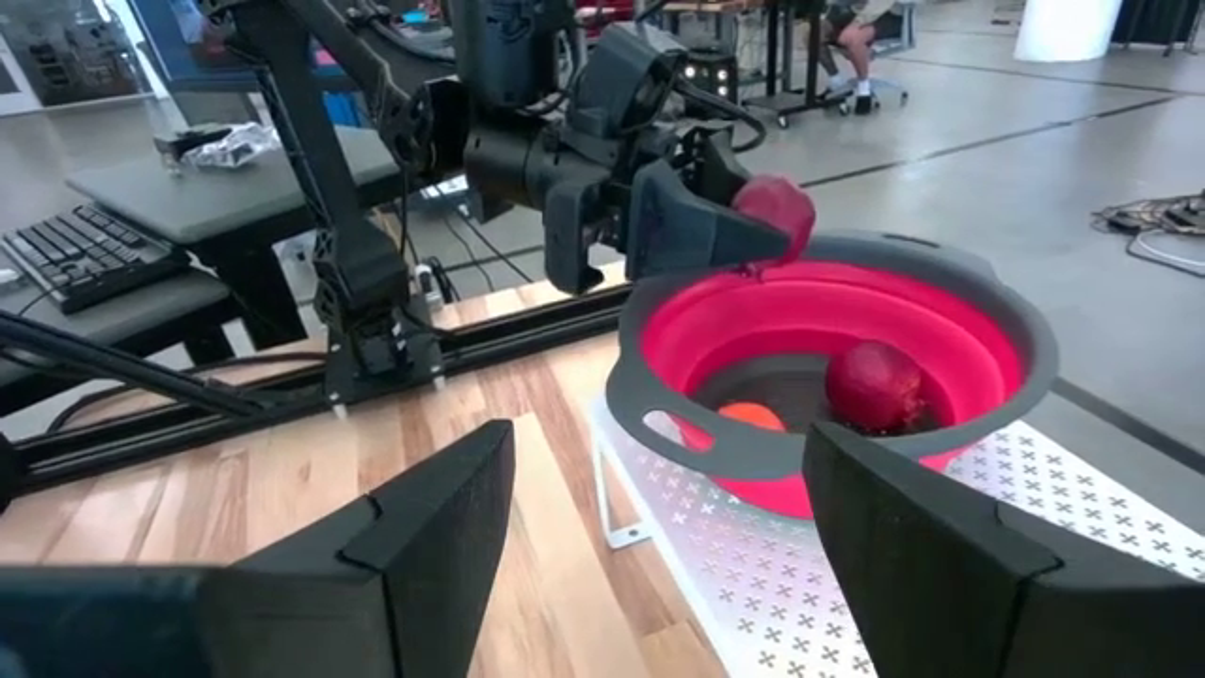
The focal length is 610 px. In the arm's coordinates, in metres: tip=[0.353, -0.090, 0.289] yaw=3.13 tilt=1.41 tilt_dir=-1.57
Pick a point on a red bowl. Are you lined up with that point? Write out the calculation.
Red bowl: pixel (944, 309)
Where the gripper would land if lowered vertically: below the picture
Gap right in the picture: about 0.171 m
Gap up in the picture: about 0.217 m
Picture right, in the arm's axes = (cos(yaw), sin(yaw)) = (cos(3.13), sin(3.13)) = (-1.000, 0.012)
Picture up, in the arm's axes = (-sin(yaw), cos(yaw)) = (-0.012, -1.000)
Move = gap right * picture right + gap up * picture up = 0.171 * (-1.000, 0.012) + 0.217 * (-0.012, -1.000) = (-0.174, -0.215) m
Target = tip + move = (0.353, -0.090) + (-0.174, -0.215) = (0.179, -0.305) m
Length of the move = sqrt((-0.174)^2 + (-0.215)^2) = 0.277 m
Lined up (within 0.02 m)? 0.277 >= 0.02, so no
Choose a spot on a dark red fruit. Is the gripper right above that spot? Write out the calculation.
Dark red fruit: pixel (880, 385)
Where the gripper would land if lowered vertically: below the picture
Gap right in the picture: about 0.129 m
Gap up in the picture: about 0.190 m
Picture right, in the arm's axes = (cos(yaw), sin(yaw)) = (cos(3.13), sin(3.13)) = (-1.000, 0.012)
Picture up, in the arm's axes = (-sin(yaw), cos(yaw)) = (-0.012, -1.000)
Move = gap right * picture right + gap up * picture up = 0.129 * (-1.000, 0.012) + 0.190 * (-0.012, -1.000) = (-0.131, -0.188) m
Target = tip + move = (0.353, -0.090) + (-0.131, -0.188) = (0.222, -0.278) m
Length of the move = sqrt((-0.131)^2 + (-0.188)^2) = 0.229 m
Lined up (within 0.02 m)? 0.229 >= 0.02, so no
